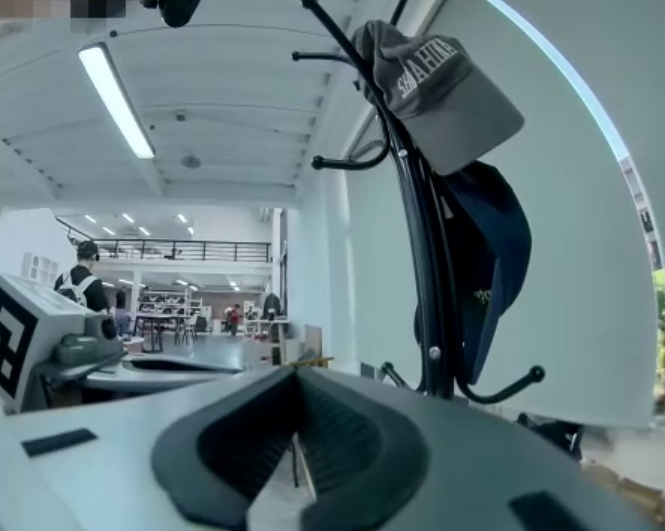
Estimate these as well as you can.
What depth does the camera see the rack at column 426, row 268 at?
25 centimeters
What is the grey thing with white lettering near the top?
A baseball cap.
Work out how far the spot at pixel column 192, row 269 is from the camera's viewpoint.
279 centimeters
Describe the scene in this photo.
This is a bright indoor workspace with a white ceiling, long lights and an upper level with a railing in the background. A black stand with caps hanging on it is close to the camera, with a dark gripper at the bottom. A person stands on the left, and tables and shelves can be seen further back.
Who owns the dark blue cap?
The photo doesn't show who owns it, so I can't tell.
The spot at pixel column 141, row 160 — depth?
177 centimeters
